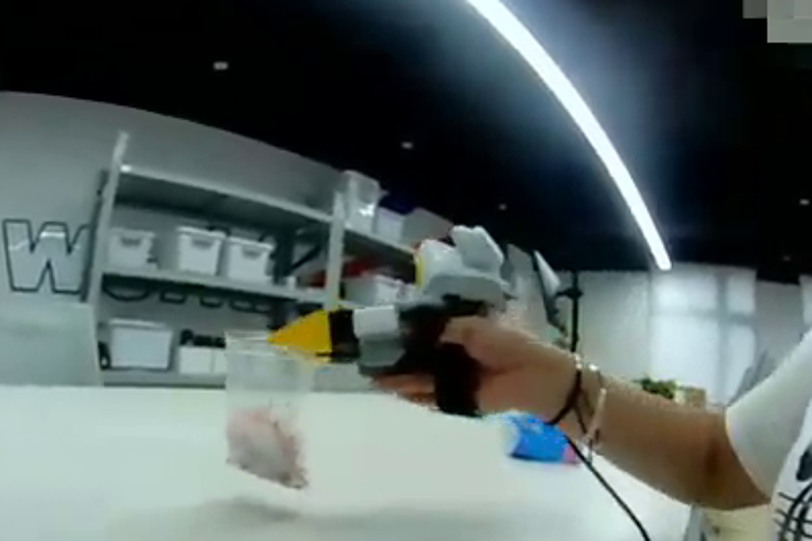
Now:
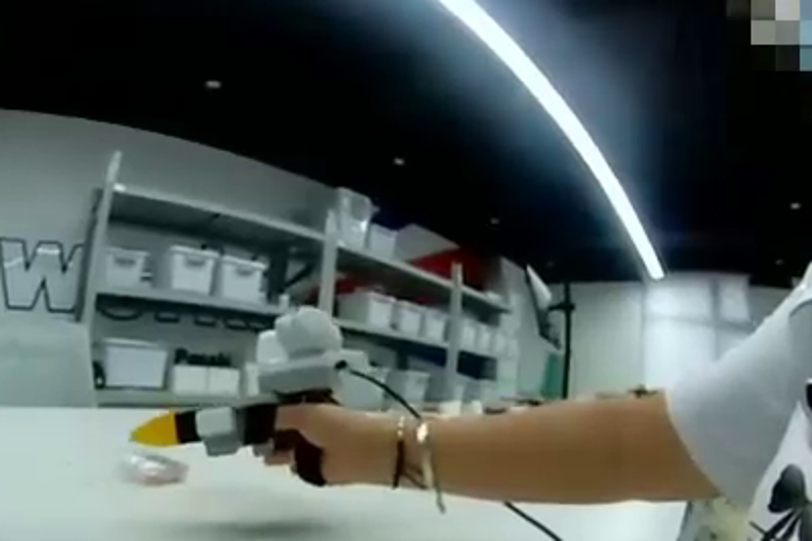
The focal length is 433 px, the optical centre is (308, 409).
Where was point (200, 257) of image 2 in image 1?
[207, 238]
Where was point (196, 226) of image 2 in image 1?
[203, 207]
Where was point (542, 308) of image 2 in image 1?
[549, 293]
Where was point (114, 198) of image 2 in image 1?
[121, 179]
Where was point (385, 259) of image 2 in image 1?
[393, 242]
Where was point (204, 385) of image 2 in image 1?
[209, 367]
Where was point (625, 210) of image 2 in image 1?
[634, 200]
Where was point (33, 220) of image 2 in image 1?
[39, 201]
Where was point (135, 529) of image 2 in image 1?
[141, 500]
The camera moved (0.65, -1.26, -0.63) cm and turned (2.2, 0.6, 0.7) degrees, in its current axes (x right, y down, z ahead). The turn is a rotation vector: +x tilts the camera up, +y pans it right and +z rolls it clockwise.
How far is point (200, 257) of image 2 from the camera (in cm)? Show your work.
Match in image 1: (207, 238)
Lens distortion: too large to triangulate
Depth ≈ 265.5 cm
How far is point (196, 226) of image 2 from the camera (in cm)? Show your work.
Match in image 1: (203, 207)
Lens distortion: too large to triangulate
Depth ≈ 297.9 cm
